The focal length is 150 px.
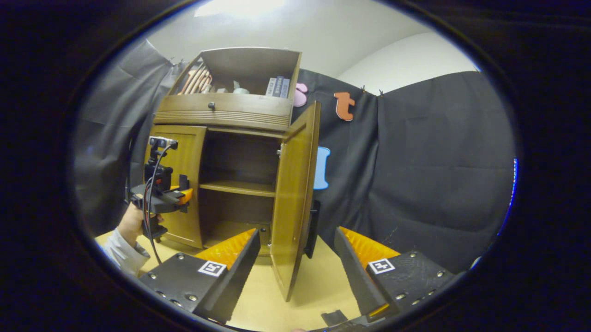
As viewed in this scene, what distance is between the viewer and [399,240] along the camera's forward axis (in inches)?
28.77

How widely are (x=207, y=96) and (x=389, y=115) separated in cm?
133.2

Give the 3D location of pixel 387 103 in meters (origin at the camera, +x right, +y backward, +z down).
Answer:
(0.859, -1.071, -0.707)

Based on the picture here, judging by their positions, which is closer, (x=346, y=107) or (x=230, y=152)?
(x=230, y=152)

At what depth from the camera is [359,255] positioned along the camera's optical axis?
0.091 meters

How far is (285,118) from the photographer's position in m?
0.508

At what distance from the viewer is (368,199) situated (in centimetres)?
111.9

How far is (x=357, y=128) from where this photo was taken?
1122 millimetres

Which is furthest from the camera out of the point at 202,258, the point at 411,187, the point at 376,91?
the point at 376,91

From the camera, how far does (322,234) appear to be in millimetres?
1012

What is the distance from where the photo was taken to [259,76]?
0.783m

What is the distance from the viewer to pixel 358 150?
1075mm

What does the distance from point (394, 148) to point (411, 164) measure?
0.215m

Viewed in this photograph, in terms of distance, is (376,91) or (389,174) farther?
(376,91)

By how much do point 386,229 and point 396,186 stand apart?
0.374 m

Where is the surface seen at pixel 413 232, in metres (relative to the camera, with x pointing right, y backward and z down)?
(0.772, -0.658, 0.470)

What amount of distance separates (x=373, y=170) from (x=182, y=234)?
1.336 metres

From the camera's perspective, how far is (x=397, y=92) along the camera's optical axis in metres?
0.975

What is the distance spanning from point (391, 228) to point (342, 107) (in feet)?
3.707

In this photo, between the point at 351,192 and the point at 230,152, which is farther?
the point at 351,192

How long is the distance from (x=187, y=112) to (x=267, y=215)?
2.541ft

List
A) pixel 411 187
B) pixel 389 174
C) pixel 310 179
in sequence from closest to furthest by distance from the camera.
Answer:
pixel 310 179 < pixel 411 187 < pixel 389 174

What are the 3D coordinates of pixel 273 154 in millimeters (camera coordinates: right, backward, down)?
(-137, -863, -100)
